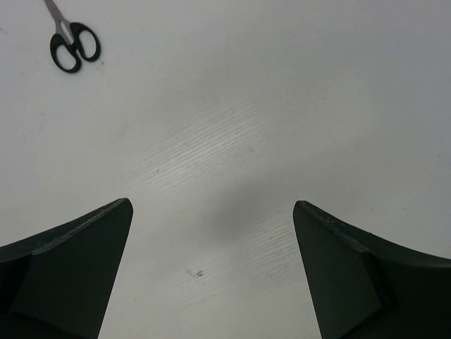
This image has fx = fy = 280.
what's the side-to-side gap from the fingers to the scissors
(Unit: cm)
19.0cm left.
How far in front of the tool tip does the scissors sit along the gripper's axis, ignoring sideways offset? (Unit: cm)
Around 24.8cm forward.
